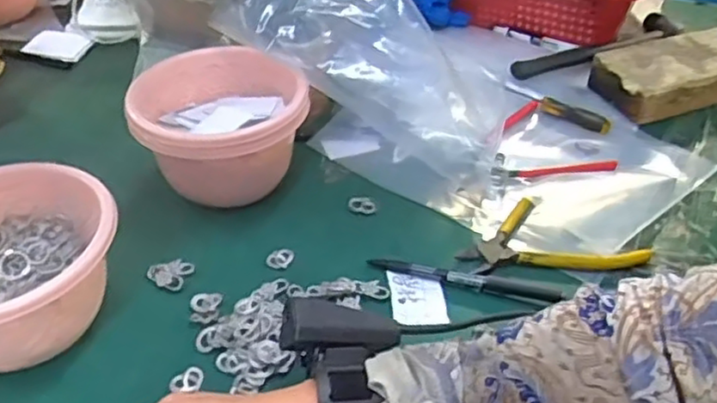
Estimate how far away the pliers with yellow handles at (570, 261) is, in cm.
55.6
